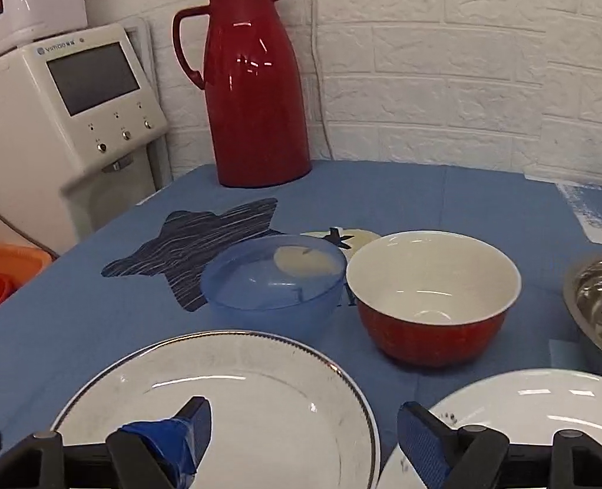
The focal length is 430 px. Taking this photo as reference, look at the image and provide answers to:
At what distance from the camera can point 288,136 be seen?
0.59 m

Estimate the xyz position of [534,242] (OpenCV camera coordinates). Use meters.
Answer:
(0.230, -0.007, 0.393)

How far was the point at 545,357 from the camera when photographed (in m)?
0.26

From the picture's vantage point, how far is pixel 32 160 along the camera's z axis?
57.5cm

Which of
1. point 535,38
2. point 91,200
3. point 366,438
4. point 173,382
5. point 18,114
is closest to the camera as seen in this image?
point 366,438

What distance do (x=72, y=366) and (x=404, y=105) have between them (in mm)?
535

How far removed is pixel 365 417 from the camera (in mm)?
197

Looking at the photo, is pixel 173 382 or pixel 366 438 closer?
pixel 366 438

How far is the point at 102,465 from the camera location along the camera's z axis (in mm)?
77

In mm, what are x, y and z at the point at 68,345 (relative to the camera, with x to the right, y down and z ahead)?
(-193, 78, 321)

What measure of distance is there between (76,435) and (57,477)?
7.05 inches

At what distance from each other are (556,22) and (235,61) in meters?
0.43

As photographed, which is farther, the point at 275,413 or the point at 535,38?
the point at 535,38

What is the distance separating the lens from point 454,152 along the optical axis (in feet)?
1.99

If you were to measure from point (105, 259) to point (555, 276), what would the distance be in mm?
454

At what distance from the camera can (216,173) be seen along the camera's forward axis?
680mm

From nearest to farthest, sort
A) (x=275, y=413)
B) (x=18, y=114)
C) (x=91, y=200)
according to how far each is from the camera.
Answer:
(x=275, y=413)
(x=18, y=114)
(x=91, y=200)

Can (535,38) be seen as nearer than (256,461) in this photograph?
No

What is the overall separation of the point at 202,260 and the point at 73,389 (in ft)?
0.61

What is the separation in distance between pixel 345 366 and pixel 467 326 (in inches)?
3.47

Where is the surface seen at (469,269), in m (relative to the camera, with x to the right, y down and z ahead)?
(0.117, 0.016, 0.290)

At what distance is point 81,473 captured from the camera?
0.08 meters

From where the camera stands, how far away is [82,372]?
289 mm
